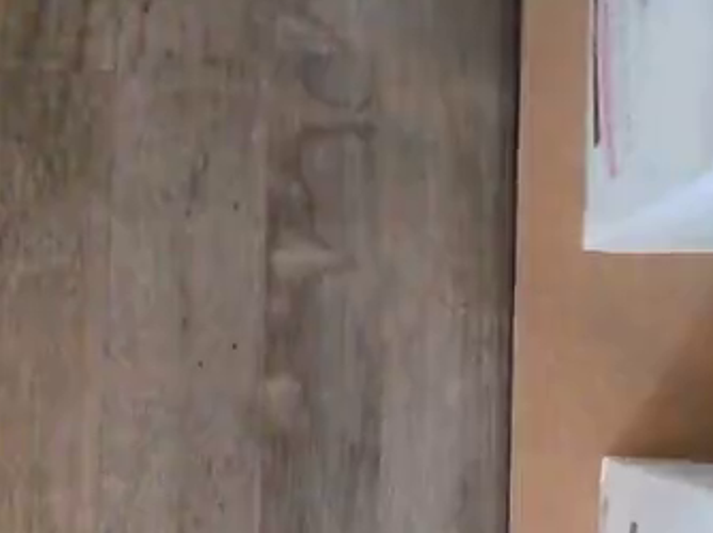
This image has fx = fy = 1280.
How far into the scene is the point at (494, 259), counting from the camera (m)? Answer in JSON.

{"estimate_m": 0.451}

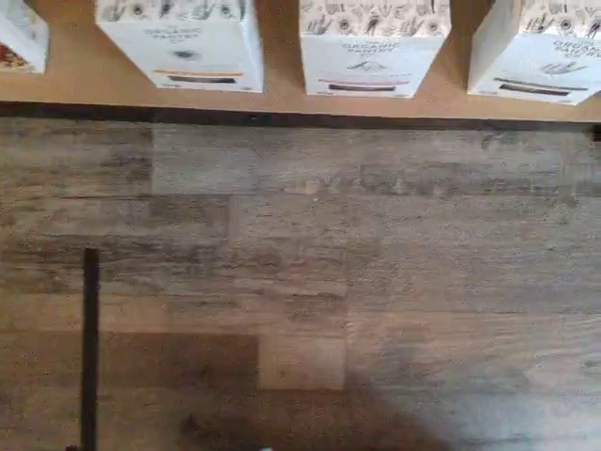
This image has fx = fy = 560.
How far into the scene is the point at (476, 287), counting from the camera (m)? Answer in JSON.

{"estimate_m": 0.694}

